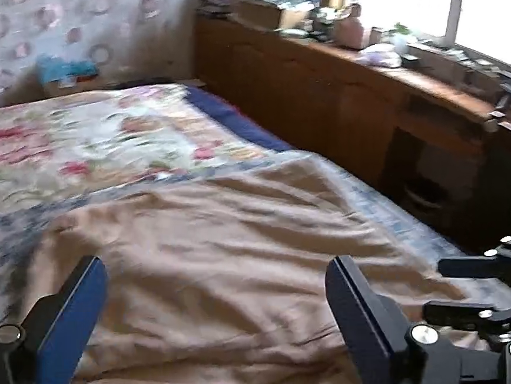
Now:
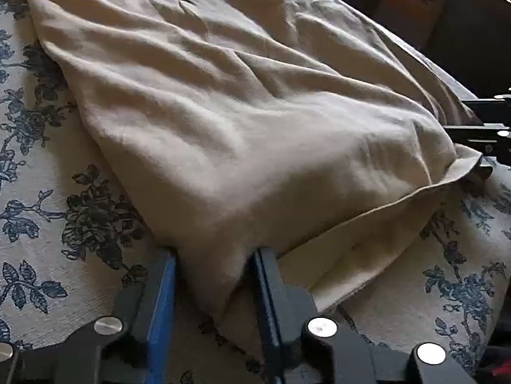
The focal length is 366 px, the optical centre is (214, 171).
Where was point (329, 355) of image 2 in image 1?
on the gripper
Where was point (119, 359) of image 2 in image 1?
on the gripper
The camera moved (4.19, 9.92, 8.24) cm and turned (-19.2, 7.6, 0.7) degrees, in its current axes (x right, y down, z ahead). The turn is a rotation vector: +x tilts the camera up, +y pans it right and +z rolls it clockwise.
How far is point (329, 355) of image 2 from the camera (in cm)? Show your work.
Match in image 1: it moves with the camera, so can't triangulate
Depth ≈ 6.8 cm
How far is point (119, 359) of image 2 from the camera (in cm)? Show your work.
Match in image 1: it moves with the camera, so can't triangulate
Depth ≈ 7.1 cm
